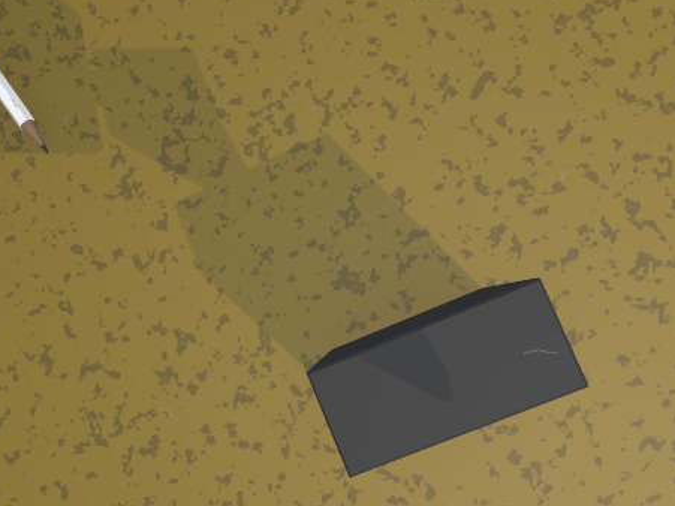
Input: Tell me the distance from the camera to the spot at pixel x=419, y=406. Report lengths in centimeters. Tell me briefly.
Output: Roughly 15.2 cm.
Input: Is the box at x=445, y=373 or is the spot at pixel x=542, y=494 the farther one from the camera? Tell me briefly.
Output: Probably the spot at pixel x=542, y=494.
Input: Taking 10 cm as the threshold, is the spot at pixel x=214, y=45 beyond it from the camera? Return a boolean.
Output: true
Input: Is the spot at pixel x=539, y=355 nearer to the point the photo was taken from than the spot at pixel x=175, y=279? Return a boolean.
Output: true
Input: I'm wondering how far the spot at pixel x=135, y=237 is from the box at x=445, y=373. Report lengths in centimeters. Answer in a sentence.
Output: The distance is about 15.8 cm.
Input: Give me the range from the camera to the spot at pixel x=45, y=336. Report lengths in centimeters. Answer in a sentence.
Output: It's 25.1 cm away.
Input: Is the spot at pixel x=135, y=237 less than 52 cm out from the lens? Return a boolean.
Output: true
